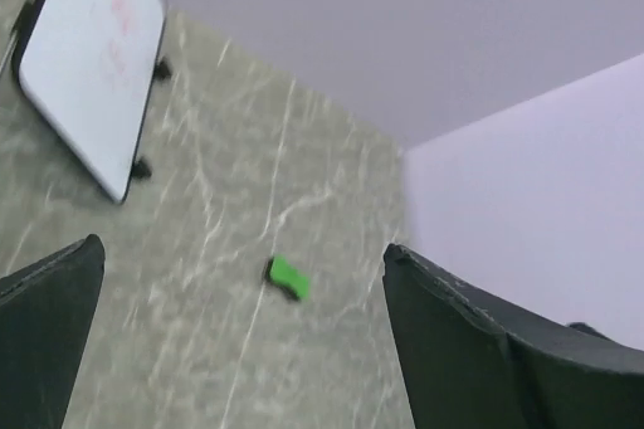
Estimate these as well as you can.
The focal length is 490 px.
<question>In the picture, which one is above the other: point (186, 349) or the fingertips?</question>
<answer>the fingertips</answer>
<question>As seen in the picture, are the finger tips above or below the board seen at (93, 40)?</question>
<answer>below</answer>
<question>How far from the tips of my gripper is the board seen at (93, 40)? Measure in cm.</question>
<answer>37.4</answer>
